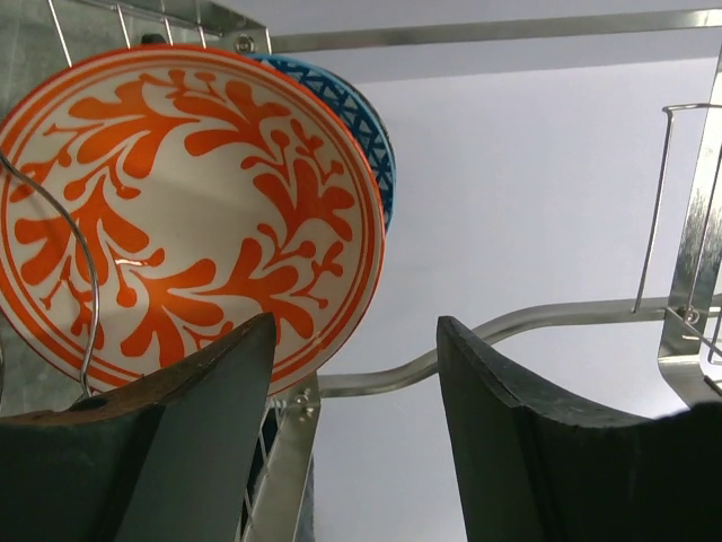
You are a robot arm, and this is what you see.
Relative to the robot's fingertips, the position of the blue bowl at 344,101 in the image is higher.
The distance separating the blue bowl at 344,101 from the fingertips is 10 cm.
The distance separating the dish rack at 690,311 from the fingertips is 29 cm.
